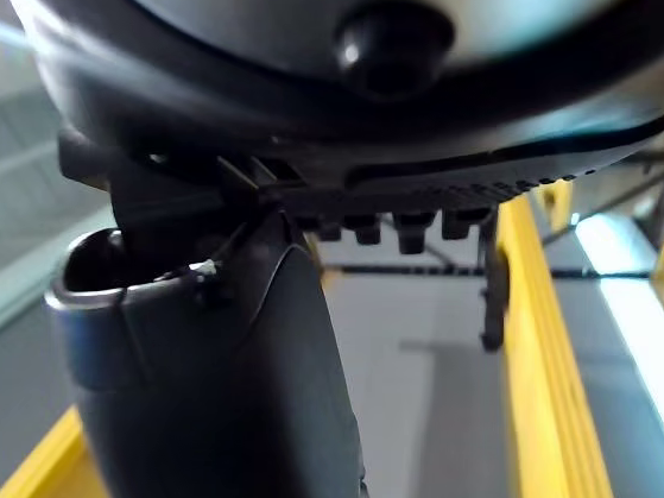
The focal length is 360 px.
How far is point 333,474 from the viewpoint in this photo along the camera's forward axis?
7.4 centimetres

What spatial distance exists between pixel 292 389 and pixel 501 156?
0.056m

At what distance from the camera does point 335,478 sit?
2.94 inches

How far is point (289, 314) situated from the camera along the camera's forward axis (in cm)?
6.7

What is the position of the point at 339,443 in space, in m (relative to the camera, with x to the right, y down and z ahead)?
(0.002, 0.043, 0.078)

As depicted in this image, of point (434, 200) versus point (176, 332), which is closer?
point (176, 332)

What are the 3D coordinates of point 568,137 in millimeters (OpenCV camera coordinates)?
(40, -19, 59)

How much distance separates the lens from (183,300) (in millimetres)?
54

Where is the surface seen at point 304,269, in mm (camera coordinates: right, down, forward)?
(-6, 4, 78)

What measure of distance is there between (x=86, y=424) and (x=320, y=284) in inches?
1.97

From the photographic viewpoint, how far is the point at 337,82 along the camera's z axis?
0.180 feet

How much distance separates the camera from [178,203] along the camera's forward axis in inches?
2.49

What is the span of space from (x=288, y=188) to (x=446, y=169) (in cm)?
3.2

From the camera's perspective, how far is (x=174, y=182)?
0.065m

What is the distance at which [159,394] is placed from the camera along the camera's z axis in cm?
5.5

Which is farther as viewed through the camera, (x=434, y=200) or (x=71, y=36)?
(x=434, y=200)

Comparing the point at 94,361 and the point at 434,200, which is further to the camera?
the point at 434,200

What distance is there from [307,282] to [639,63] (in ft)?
0.216

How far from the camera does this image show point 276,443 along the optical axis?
62 millimetres

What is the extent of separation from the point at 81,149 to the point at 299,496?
75 mm

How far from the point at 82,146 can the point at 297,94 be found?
1.68 inches
